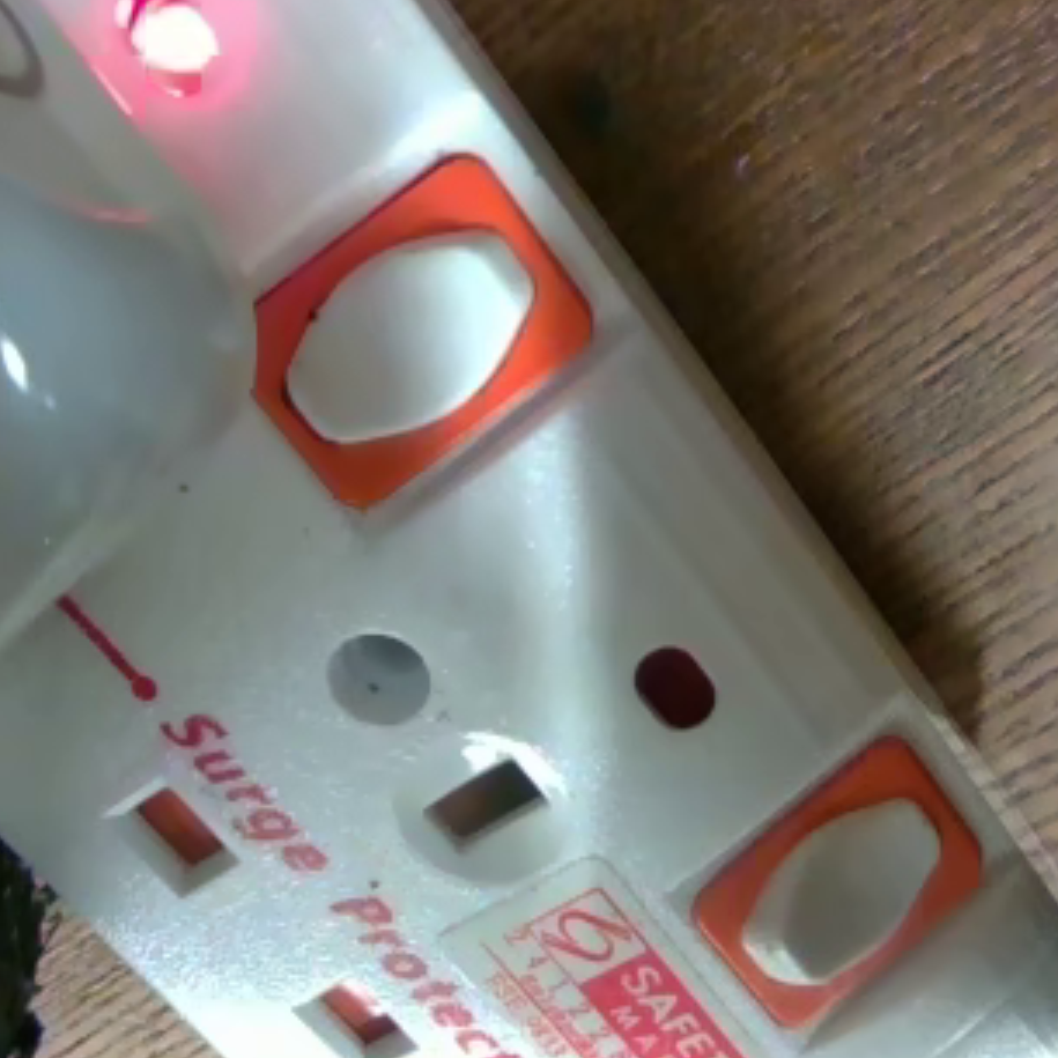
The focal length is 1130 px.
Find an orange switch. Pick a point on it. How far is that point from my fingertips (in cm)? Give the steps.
Where the fingertips would meet: pixel (577, 867), depth ≈ 9.5 cm
Orange switch: pixel (862, 868), depth ≈ 8.7 cm
Forward = object depth − fingertip depth = 8.7 − 9.5 = -0.8 cm
Right of the fingertips ≈ 2.2 cm
Down from the fingertips ≈ -0.3 cm
Straight-line distance = √(forward² + right² + down²) = √((-0.8)² + 2.2² + (-0.3)²) = 2.4 cm
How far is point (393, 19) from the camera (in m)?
0.07
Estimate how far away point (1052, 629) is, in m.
0.11
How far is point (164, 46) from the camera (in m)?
0.07
